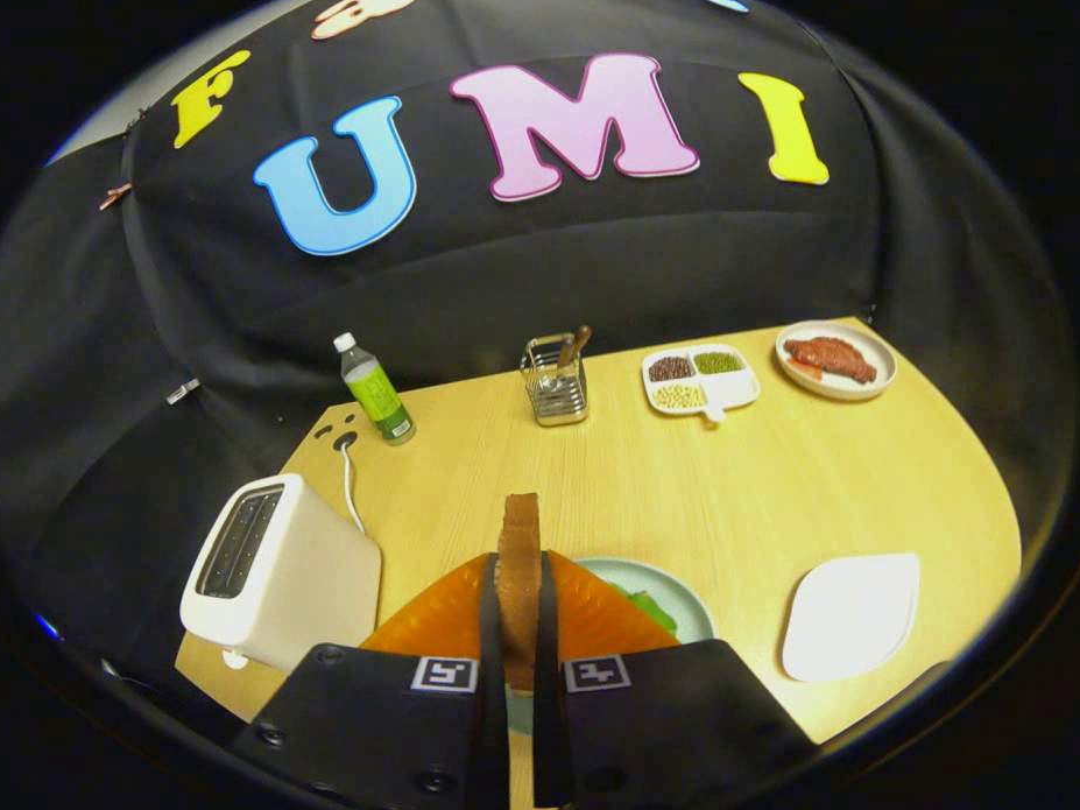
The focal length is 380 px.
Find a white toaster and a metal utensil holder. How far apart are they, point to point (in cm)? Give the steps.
White toaster: at (281, 578), depth ~ 21.1 cm
Metal utensil holder: at (555, 382), depth ~ 49.3 cm
Offset in the image plane ~ 28.3 cm
Depth offset = 49.3 - 21.1 = 28.2 cm
Straight-line distance = sqrt(offset in the image plane**2 + depth offset**2) = sqrt(28.3**2 + 28.2**2) = 40.0 cm
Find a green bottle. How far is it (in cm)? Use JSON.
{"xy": [374, 393], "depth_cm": 54.2}
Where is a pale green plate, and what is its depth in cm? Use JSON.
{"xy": [687, 601], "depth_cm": 24.9}
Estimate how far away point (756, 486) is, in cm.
33.8
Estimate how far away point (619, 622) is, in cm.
8.6
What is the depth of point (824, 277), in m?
0.54
